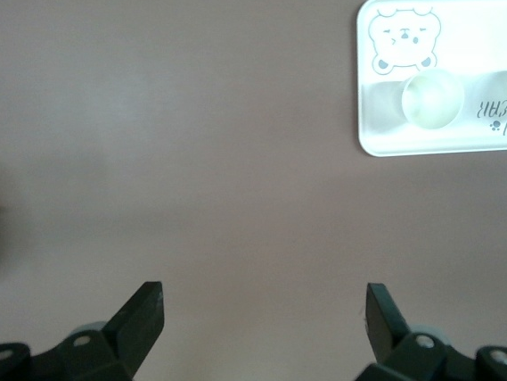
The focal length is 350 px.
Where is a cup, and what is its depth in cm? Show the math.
Position in the image: (432, 95)
Edges: (432, 69), (432, 128)
Span in the image = 128 - 69 = 59 px
Real span ≈ 8.0 cm
Depth = focal length · real span / span in the image = 350 · 8.0 / 59 = 47.5 cm
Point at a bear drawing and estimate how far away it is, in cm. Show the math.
Position in the image: (403, 35)
Edges: (373, 44), (435, 37)
Span in the image = √((435 - 373)² + (44 - 37)²) = 62 px
Real span ≈ 8.9 cm
Depth = focal length · real span / span in the image = 350 · 8.9 / 62 = 50.2 cm
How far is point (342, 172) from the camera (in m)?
0.521
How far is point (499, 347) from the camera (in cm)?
9.8
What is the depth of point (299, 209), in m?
0.531
